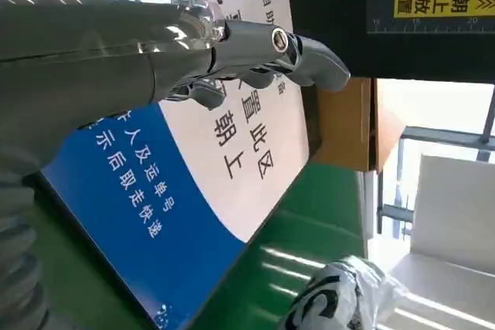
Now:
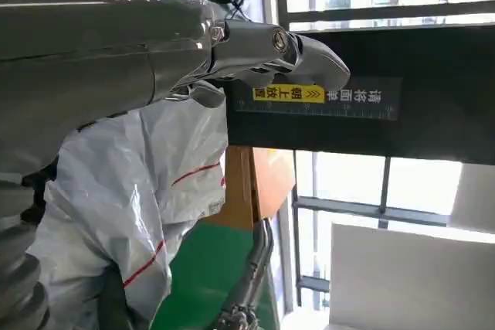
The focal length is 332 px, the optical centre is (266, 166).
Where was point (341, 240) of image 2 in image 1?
[432, 173]
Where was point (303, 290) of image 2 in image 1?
[383, 219]
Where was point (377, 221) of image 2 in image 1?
[476, 152]
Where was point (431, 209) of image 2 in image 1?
out of view
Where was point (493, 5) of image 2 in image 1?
out of view
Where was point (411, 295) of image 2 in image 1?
out of view
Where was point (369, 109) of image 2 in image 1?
out of view
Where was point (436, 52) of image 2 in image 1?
out of view
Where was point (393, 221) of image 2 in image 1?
out of view
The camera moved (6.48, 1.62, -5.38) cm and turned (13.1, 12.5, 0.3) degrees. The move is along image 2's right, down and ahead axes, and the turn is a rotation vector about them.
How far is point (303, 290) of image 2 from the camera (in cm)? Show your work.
Match in image 1: (383, 219)
Lens distortion: small
With the camera's turn undone = (383, 219) rotated by (-13.1, -12.5, -0.3) degrees = (311, 296)
Shift in x = 311 - 303 = 8 px, too small to triangulate
Estimated depth ≈ 281.2 cm
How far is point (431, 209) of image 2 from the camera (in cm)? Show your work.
Match in image 1: out of view, so can't triangulate
Estimated depth ≈ 236.0 cm
